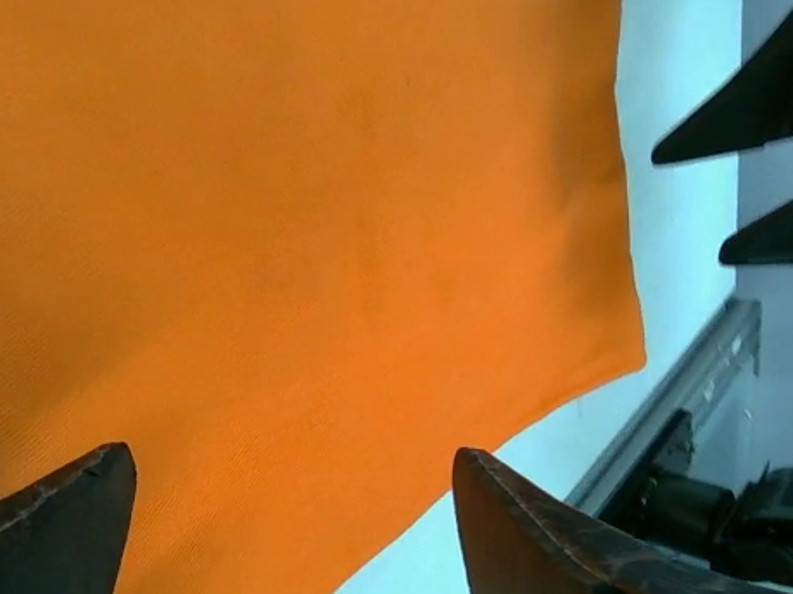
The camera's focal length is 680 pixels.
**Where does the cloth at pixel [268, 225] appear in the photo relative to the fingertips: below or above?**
above

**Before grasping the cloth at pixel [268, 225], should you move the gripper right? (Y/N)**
N

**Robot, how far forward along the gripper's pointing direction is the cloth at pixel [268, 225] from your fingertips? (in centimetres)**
11.1 centimetres

